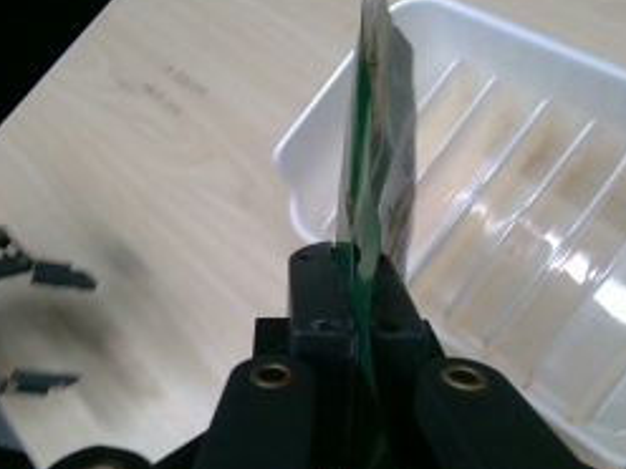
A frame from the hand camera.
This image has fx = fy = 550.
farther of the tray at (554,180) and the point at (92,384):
The point at (92,384)
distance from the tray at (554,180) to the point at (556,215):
21 mm
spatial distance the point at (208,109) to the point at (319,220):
166 mm
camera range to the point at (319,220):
329 mm
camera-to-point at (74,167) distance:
458 mm
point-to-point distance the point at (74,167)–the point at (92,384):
186 mm
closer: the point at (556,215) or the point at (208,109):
The point at (556,215)
